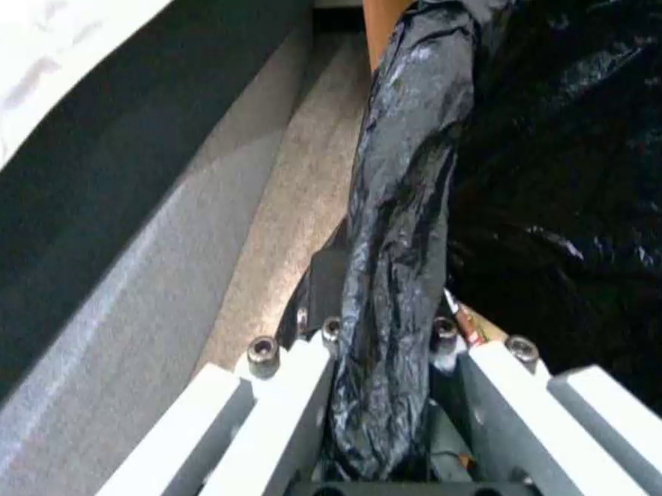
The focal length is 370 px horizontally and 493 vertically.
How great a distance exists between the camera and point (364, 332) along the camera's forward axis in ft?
0.301

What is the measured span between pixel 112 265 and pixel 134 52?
0.514ft

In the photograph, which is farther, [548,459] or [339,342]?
[339,342]

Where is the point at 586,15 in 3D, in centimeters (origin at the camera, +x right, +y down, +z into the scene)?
(10.8, -7.4, 15.2)

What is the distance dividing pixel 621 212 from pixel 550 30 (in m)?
0.095

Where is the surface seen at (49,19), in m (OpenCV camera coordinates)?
(-0.189, -0.116, 0.241)

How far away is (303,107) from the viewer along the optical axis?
0.796m

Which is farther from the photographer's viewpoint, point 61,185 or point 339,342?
point 61,185

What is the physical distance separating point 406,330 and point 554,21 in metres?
0.129

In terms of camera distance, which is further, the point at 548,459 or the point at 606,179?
the point at 606,179

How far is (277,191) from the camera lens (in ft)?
2.192

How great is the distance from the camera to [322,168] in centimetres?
67.4

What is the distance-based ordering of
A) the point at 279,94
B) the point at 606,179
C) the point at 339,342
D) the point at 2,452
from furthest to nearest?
the point at 279,94, the point at 2,452, the point at 606,179, the point at 339,342

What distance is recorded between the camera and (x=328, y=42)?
93.5cm

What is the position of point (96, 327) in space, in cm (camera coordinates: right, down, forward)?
(-22.5, 5.7, 34.8)

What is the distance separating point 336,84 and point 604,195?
687 mm

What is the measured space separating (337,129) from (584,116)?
575 mm

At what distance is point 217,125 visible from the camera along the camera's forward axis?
0.502m

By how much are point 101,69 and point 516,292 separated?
13.42 inches

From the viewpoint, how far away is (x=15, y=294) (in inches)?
11.27

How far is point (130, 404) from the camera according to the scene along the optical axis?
1.291 ft

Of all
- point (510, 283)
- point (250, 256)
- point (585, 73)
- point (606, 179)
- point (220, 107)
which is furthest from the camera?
point (250, 256)

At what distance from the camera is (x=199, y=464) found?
6.9 centimetres
